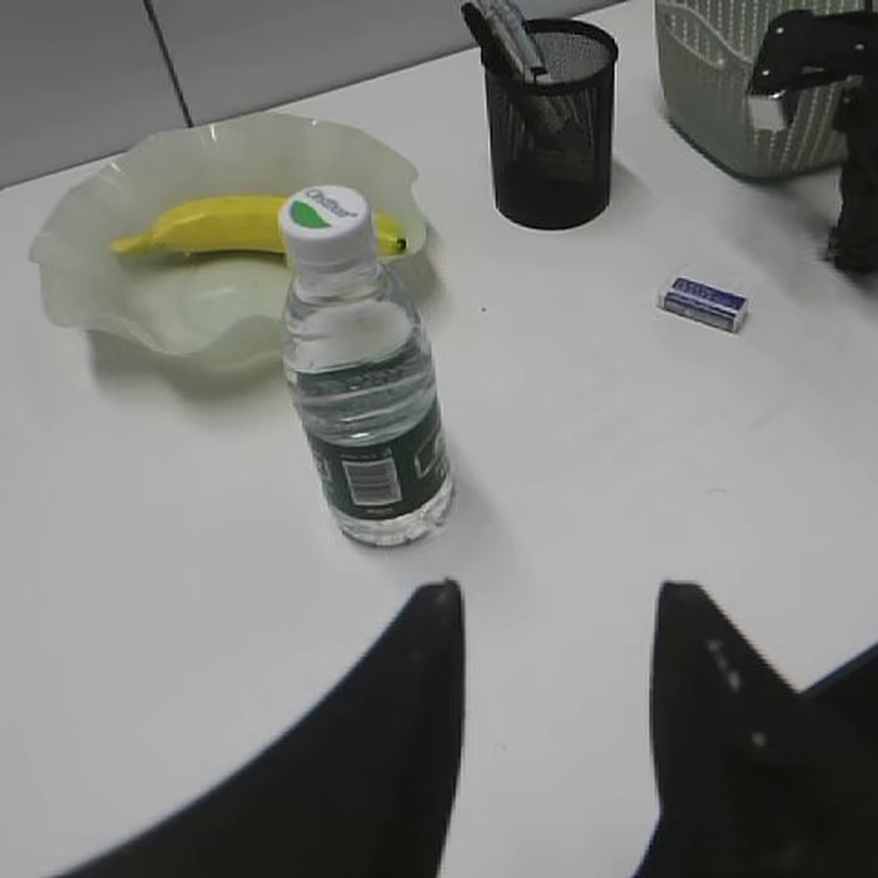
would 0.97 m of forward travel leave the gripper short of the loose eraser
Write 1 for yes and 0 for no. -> 0
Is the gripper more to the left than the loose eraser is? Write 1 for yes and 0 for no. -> 1
